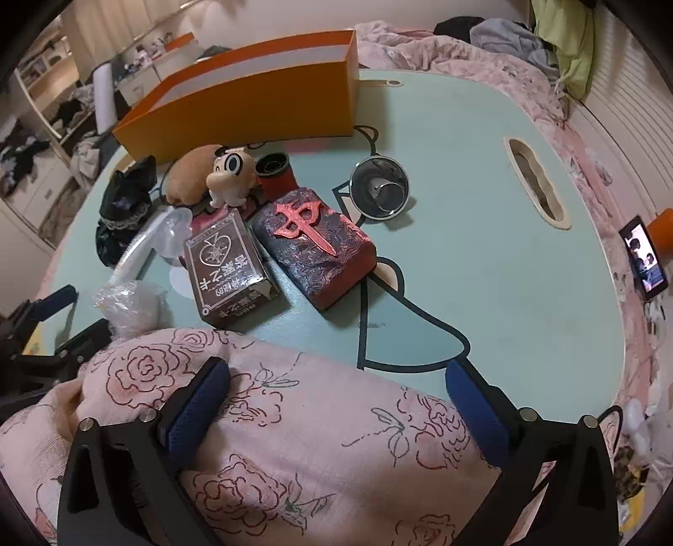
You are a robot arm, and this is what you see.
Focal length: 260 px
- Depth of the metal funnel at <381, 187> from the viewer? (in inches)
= 5.2
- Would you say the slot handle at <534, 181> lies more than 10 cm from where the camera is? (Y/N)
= Y
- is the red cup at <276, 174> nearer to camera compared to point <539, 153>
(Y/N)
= Y
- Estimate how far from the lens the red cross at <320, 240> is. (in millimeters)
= 113
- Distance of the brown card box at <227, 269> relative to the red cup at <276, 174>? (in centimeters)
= 6.0
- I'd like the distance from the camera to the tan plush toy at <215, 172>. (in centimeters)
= 13.4
